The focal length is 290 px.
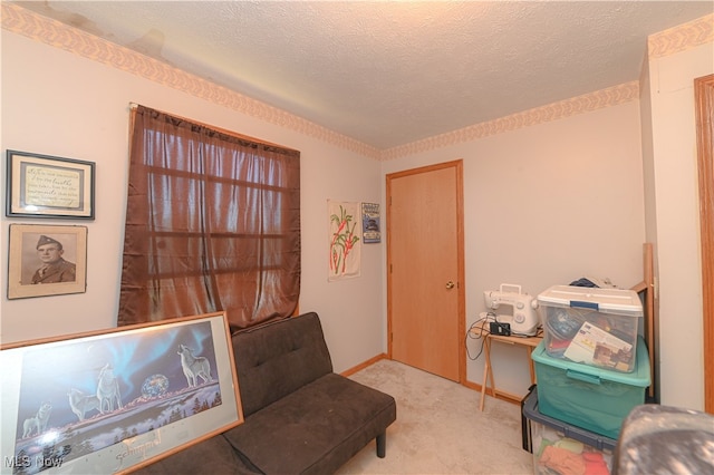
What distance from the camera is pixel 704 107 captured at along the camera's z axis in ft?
4.47

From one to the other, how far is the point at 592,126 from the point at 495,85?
852 mm

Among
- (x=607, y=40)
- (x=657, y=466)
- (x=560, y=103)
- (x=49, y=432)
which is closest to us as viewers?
(x=657, y=466)

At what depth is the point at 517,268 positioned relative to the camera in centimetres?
252

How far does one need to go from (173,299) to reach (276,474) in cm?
111

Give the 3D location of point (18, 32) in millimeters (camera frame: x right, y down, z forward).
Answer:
(-1559, -943, 1318)

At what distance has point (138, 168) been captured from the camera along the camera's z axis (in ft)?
5.31

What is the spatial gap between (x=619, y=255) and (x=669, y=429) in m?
2.12

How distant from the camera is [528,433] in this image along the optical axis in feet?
6.26

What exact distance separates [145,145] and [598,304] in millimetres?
2602

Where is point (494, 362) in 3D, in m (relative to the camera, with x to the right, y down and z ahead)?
(1.27, 1.15, 2.63)

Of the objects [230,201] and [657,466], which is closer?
[657,466]

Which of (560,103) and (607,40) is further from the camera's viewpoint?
(560,103)

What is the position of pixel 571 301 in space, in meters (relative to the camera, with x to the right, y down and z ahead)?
(1.15, 0.34, 1.53)

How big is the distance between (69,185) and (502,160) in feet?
9.93

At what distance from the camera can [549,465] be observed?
1553mm

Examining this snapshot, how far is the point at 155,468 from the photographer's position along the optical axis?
51.2 inches

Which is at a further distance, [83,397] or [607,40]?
[607,40]

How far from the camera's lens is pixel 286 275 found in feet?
7.72

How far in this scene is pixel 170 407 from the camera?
148 cm

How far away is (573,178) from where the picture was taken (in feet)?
7.41

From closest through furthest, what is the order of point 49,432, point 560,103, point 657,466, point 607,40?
point 657,466 < point 49,432 < point 607,40 < point 560,103

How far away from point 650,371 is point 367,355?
2305 mm
